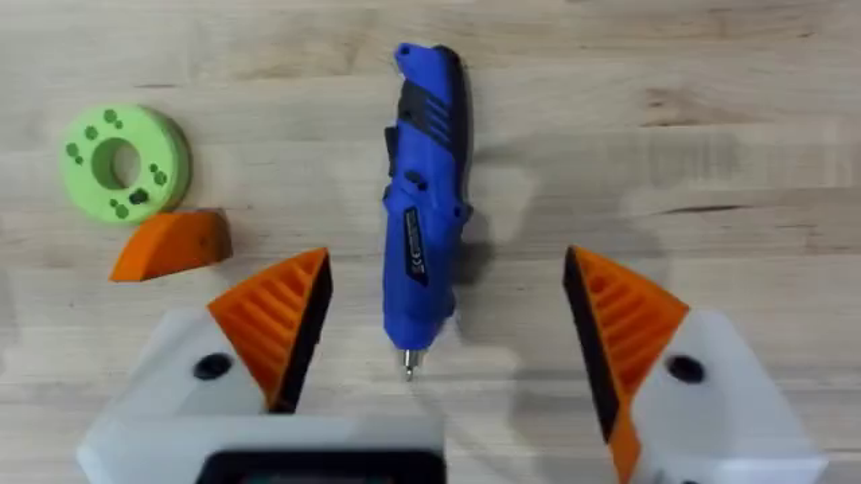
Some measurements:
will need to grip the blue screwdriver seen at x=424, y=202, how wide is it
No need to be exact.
roughly 6 cm
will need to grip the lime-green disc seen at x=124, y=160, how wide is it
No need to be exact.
roughly 9 cm
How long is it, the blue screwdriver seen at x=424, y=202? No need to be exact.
I'd guess 20 cm.
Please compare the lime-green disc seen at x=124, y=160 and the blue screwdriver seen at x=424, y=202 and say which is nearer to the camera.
The blue screwdriver is closest.
